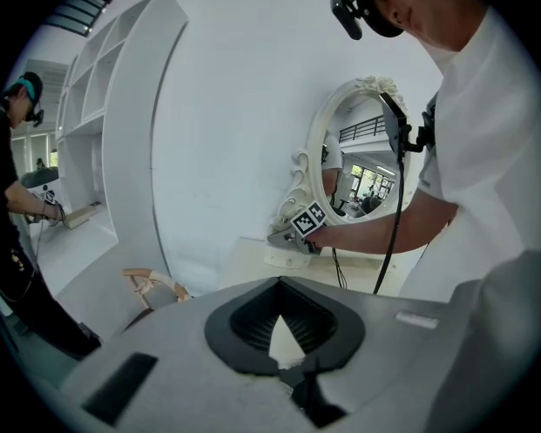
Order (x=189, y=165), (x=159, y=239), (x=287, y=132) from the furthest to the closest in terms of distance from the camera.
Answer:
(x=159, y=239)
(x=189, y=165)
(x=287, y=132)

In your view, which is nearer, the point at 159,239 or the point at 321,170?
the point at 321,170

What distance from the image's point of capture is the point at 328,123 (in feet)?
1.31

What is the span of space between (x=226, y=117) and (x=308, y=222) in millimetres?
518

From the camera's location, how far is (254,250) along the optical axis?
1.898 ft

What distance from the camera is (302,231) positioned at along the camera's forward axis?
0.38 m

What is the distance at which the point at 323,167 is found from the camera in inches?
19.64

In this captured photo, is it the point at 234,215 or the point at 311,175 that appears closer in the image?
the point at 311,175

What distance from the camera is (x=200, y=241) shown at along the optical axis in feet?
2.26

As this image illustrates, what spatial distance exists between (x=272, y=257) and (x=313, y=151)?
1.398ft

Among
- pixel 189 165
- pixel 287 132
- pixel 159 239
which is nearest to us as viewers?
pixel 287 132

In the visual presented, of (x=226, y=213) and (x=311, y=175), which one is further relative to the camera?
(x=226, y=213)

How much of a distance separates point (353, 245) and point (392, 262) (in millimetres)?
478

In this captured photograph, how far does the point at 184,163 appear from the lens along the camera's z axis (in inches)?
20.80

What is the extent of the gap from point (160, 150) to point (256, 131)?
1.611ft

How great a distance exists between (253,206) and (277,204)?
11.0 centimetres

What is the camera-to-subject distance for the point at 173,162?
1.730 feet

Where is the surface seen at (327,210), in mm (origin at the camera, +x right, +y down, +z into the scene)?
(237, -26, 524)

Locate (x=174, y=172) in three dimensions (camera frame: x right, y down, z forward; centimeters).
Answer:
(-46.9, -21.7, 54.5)

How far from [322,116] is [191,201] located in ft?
2.25

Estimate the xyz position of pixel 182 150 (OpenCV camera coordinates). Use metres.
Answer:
(-0.406, -0.305, 0.505)

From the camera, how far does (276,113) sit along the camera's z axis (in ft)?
1.43

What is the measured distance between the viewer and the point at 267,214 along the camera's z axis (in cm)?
60.2
